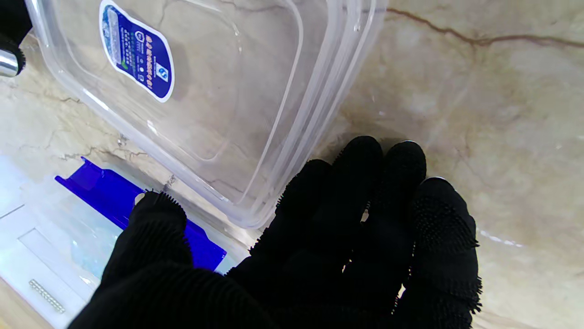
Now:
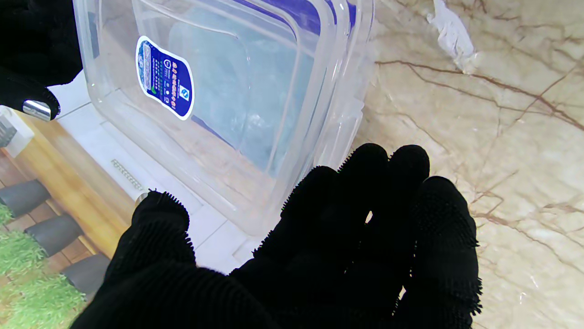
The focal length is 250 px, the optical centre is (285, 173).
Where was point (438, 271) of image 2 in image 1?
on the gripper
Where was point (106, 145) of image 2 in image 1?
[22, 266]
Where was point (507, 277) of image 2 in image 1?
out of view
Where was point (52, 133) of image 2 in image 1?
out of view
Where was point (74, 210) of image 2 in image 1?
out of view
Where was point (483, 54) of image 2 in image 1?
hidden
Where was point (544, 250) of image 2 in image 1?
out of view
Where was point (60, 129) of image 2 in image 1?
out of view
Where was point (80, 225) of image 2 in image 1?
out of view
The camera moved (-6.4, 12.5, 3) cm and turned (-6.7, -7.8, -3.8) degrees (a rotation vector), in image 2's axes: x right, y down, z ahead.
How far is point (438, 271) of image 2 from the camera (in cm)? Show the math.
Match in image 1: it moves with the camera, so can't triangulate
Estimated depth ≈ 8.5 cm
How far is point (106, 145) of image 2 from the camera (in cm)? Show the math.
Match in image 1: (22, 266)
Lens distortion: too large to triangulate
Estimated depth ≈ 45.2 cm
